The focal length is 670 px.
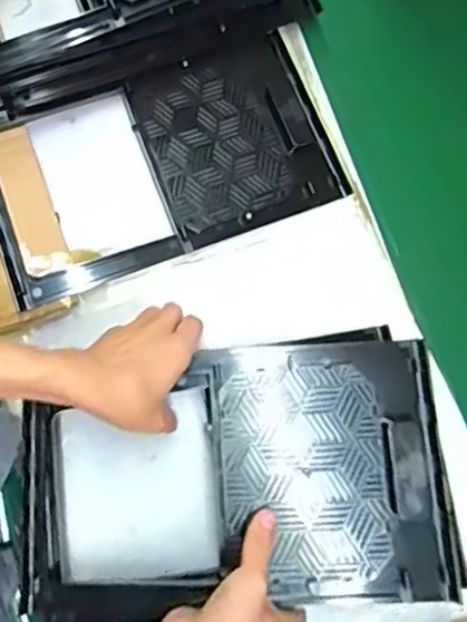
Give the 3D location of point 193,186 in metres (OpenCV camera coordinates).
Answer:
(-0.041, -0.128, 0.660)

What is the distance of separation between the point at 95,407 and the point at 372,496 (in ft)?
0.79

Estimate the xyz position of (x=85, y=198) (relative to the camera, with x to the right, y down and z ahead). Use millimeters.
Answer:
(-184, -141, 803)

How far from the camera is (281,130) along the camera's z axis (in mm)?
681

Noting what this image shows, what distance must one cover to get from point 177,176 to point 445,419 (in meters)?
0.34

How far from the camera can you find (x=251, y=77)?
67.3cm

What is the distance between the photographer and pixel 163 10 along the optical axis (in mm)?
602

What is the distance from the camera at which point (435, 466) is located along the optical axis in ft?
1.94

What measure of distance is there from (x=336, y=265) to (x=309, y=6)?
0.911ft

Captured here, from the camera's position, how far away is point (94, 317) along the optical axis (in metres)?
0.66

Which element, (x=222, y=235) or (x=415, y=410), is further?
(x=222, y=235)

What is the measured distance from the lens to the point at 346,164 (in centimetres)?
70.8

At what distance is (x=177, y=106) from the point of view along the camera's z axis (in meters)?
0.67

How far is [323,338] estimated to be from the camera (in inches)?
26.45

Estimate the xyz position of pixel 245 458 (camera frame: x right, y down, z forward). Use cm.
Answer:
(0.8, 11.5, 59.4)

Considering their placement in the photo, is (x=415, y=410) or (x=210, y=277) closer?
(x=415, y=410)

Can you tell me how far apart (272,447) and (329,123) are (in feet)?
1.14

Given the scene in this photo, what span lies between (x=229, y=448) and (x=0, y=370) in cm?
21.5

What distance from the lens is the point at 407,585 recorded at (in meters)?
0.59

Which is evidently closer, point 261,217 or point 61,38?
point 61,38

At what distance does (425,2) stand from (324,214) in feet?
0.92
